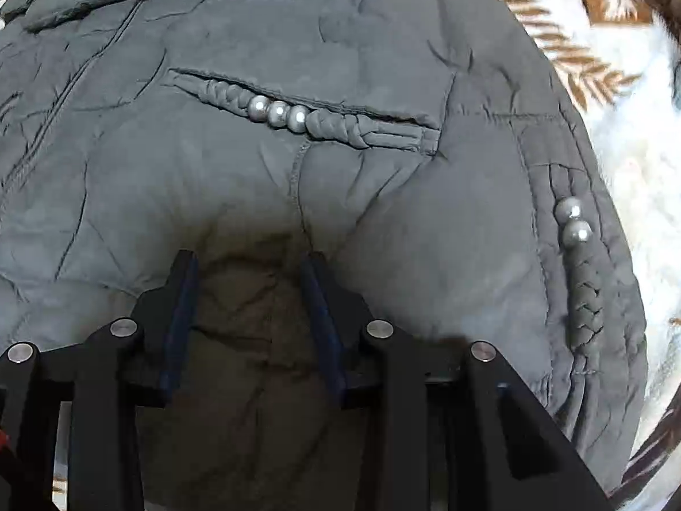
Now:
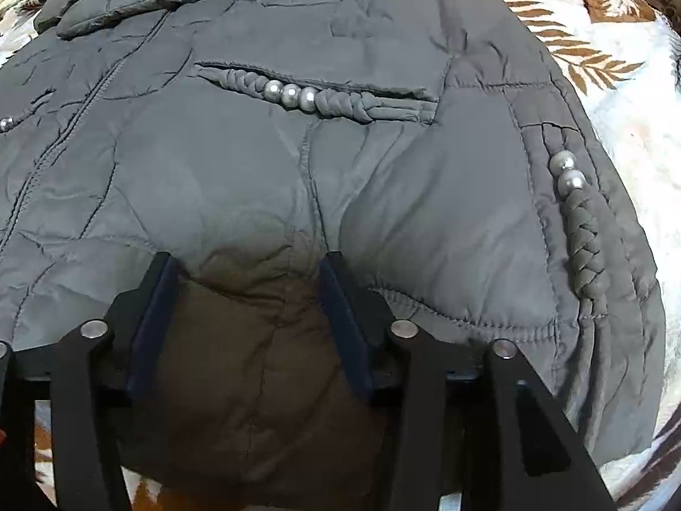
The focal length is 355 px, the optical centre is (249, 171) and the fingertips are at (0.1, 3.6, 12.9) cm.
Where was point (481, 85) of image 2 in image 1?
[487, 114]
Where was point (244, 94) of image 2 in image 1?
[226, 111]
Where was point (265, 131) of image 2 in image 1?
[249, 154]
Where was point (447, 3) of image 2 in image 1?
[448, 5]
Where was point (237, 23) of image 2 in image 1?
[216, 18]
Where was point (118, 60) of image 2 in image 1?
[87, 60]
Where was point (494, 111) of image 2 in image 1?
[500, 146]
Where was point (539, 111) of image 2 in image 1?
[547, 149]
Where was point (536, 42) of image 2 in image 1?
[541, 57]
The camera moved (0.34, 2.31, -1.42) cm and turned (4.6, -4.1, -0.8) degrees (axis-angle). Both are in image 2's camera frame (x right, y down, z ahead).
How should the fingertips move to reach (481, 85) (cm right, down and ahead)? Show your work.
In image 1: (487, 114)
Lens distortion: too large to triangulate
Depth by eye ≈ 13.0 cm
Right of the camera ≈ 10.3 cm
Down from the camera ≈ -3.8 cm
Offset = (right, down, depth) - fingertips = (10.3, -3.8, 13.0) - (0.1, 3.6, 12.9) = (10.2, -7.4, 0.1) cm
Between the fingers? no
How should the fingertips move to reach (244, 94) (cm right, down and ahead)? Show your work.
In image 1: (226, 111)
Lens distortion: small
Corrected for the turn = (226, 111) rotated by (-4.6, 4.1, 0.8) degrees = (252, 140)
Parallax in y = 140 - 94 = 46 px
Pixels from centre = 140 - 171 = -31 px
Depth = (focal length × move down - pixels from centre × move ahead) / parallax = (355 × 2.31 - (-31) × (-1.42)) / 46 = (820.05 - 44.02) / 46 = 776.03 / 46 = 16.9 cm
Right of the camera = (x - centre x) × depth / focal length = (244 - 249) × 16.9 / 355 = -0.2 cm
Down from the camera = (y - centre y) × depth / focal length = (94 - 171) × 16.9 / 355 = -3.7 cm
Offset = (right, down, depth) - fingertips = (-0.2, -3.7, 16.9) - (0.1, 3.6, 12.9) = (-0.3, -7.3, 4.0) cm
Between the fingers? no
